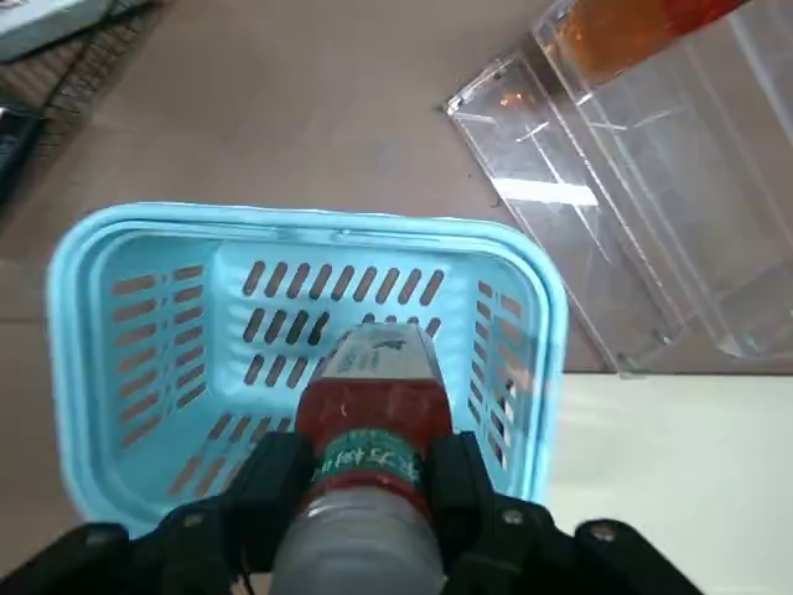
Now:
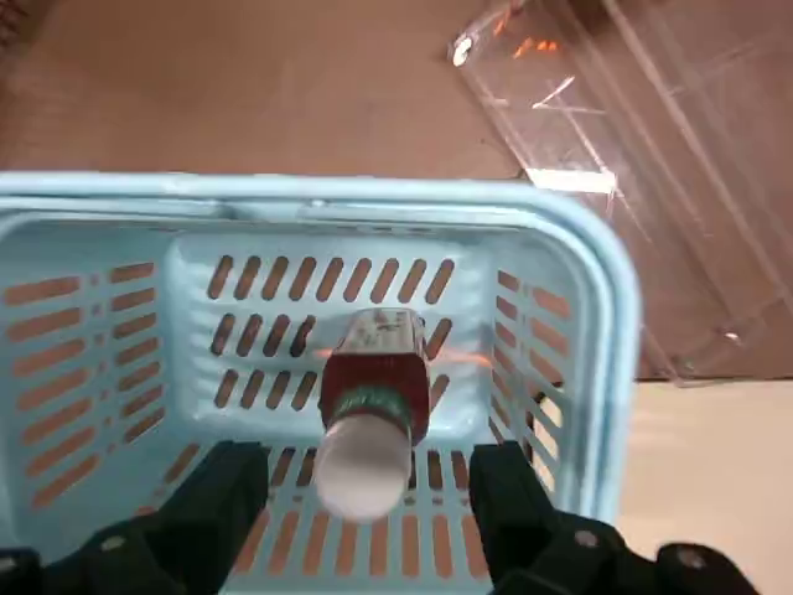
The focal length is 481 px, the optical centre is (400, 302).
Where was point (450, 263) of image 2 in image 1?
[440, 273]
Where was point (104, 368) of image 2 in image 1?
[167, 348]
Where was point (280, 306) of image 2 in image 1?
[301, 303]
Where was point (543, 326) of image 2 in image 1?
[506, 323]
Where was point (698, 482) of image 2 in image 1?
[638, 458]
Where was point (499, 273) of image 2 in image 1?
[479, 282]
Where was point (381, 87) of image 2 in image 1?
[389, 131]
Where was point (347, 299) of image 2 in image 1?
[356, 299]
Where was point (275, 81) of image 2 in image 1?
[305, 123]
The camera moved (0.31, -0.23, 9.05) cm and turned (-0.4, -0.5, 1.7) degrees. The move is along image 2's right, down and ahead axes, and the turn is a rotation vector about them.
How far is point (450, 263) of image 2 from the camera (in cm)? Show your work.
Match in image 1: (440, 273)
Lens distortion: small
Corrected for the turn = (440, 273) rotated by (0.4, 0.5, -1.7) degrees = (443, 268)
Parallax in x = 443 - 450 = -7 px, too small to triangulate
Depth ~ 37.7 cm
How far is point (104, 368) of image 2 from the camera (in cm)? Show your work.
Match in image 1: (167, 348)
Lens distortion: small
Corrected for the turn = (167, 348) rotated by (0.4, 0.5, -1.7) degrees = (174, 351)
Parallax in x = 174 - 104 = 70 px
Pixels from centre = 174 - 400 = -226 px
Depth = (focal length * move right - pixels from centre * move ahead) / parallax = (481 * 0.31 - (-226) * 9.05) / 70 = (149.11 - (-2045.3)) / 70 = 2194.41 / 70 = 31.3 cm
